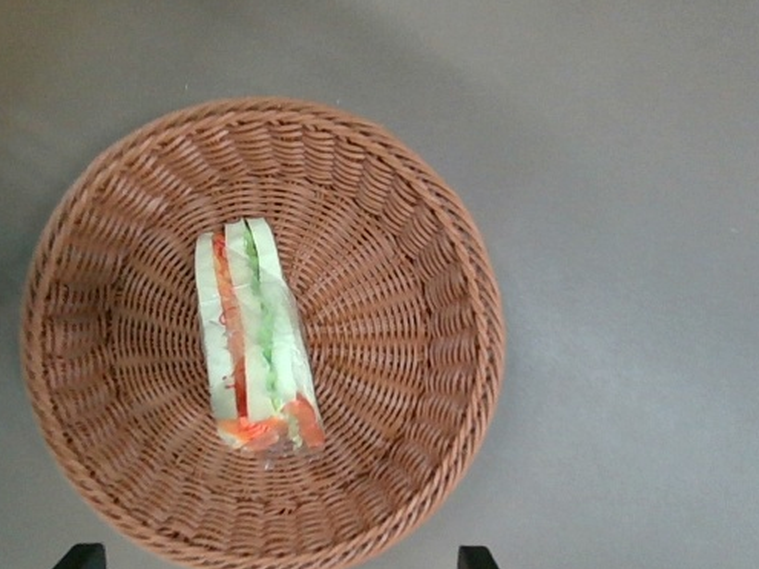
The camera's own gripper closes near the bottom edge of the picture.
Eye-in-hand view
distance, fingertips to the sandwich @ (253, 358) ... 15 cm
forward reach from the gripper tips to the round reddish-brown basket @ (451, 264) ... 21 cm
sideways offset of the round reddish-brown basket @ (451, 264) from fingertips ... 9 cm right
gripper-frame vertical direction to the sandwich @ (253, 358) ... up
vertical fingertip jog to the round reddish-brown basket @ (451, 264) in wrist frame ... 8 cm up
